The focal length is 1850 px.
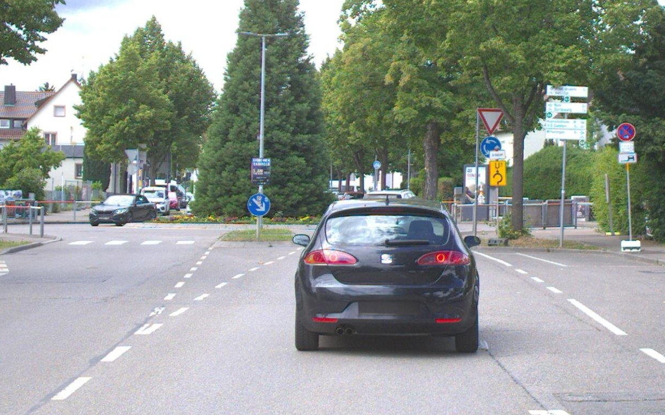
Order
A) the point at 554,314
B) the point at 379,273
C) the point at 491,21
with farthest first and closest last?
1. the point at 491,21
2. the point at 554,314
3. the point at 379,273

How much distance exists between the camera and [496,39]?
4564 centimetres

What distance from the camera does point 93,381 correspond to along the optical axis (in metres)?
14.8

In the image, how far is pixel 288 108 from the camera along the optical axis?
71.8 metres

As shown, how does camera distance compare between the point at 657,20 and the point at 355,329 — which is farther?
the point at 657,20

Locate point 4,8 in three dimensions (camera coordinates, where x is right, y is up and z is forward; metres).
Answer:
(-7.97, 4.81, 45.14)

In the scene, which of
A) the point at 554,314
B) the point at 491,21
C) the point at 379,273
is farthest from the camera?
the point at 491,21

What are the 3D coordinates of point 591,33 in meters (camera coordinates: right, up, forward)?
(6.47, 4.34, 46.36)

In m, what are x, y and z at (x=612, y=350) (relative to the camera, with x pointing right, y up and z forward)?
(2.70, -1.37, 17.80)

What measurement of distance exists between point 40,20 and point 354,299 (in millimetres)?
31724

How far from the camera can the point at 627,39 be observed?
46.6 meters

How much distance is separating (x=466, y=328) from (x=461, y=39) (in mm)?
31618

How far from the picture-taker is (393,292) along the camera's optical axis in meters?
16.3

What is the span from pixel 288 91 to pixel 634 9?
28118mm

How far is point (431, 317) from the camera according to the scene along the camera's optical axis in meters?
16.1

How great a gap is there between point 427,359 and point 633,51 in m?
32.1

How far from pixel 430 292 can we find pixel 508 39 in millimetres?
29817

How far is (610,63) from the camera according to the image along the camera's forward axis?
1833 inches

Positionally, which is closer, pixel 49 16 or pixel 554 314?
pixel 554 314

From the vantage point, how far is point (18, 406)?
13.1m

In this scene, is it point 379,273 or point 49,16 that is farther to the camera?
point 49,16

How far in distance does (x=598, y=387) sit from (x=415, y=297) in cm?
239

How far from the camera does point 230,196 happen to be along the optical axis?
7199 centimetres
